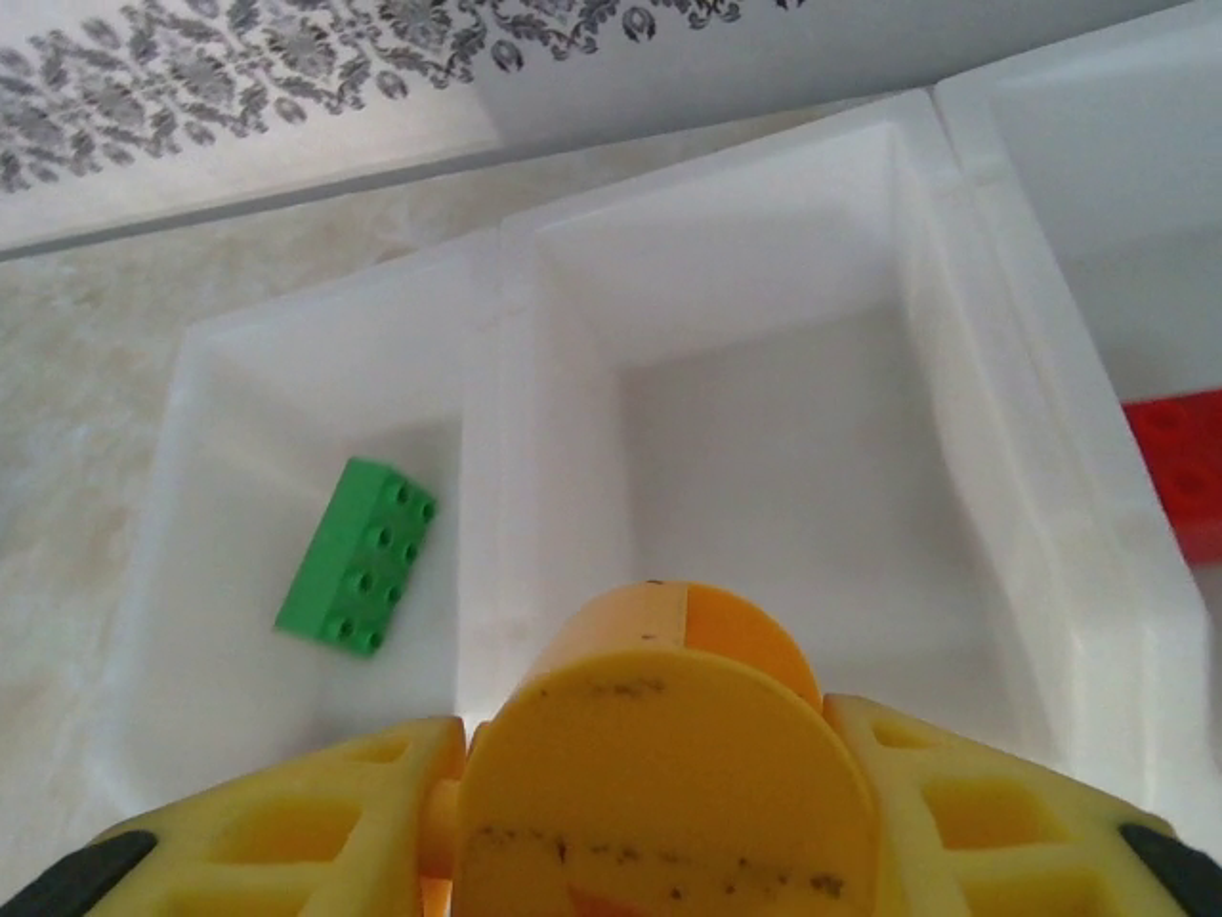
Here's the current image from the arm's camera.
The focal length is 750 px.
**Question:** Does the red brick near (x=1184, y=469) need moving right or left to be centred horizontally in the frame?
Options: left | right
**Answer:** left

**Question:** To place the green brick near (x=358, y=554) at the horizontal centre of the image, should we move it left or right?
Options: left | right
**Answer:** right

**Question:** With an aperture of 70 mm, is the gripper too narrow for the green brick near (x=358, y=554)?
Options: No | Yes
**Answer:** No

